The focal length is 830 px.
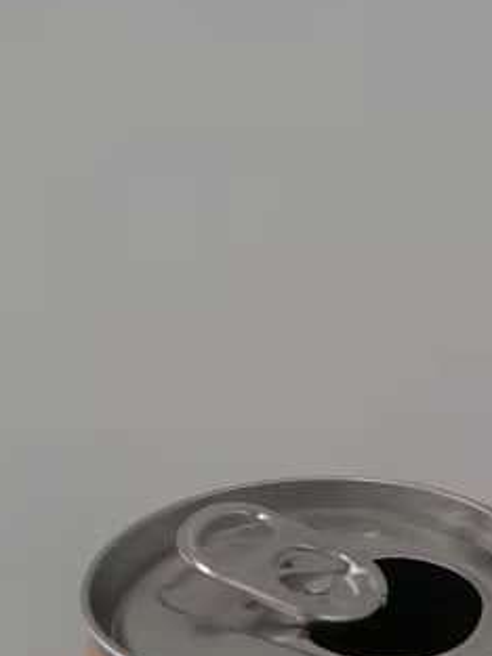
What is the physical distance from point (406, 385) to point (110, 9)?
0.163 metres

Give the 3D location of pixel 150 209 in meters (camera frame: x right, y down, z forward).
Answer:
(-0.034, -0.042, 0.311)

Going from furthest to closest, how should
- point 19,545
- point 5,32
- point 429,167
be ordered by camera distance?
point 19,545, point 5,32, point 429,167

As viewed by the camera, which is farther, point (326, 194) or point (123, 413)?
point (123, 413)

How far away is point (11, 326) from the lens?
33.9 centimetres

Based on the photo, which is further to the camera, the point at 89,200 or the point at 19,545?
the point at 19,545

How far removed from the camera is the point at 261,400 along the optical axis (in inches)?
12.05

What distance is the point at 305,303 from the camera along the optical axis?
29.5cm

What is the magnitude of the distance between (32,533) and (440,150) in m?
0.224

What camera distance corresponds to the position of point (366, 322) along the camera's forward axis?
0.288 meters

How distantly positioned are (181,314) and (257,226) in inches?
1.74

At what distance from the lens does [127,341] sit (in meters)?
0.323

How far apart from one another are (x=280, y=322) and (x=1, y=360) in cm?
11.9

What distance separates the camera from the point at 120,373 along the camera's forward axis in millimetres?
325

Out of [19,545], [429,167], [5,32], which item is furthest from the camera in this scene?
[19,545]

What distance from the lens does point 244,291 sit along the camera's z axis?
0.302 meters

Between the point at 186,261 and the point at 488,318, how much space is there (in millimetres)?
110

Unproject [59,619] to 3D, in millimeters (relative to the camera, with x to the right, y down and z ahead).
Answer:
(-81, 126, 352)

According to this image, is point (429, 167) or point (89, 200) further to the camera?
point (89, 200)

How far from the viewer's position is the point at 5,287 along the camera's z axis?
0.337 metres

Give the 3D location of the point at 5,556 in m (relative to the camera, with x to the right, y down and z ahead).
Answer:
(-0.103, 0.099, 0.355)

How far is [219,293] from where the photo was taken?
12.06 inches

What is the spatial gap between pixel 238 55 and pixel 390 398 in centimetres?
12.6
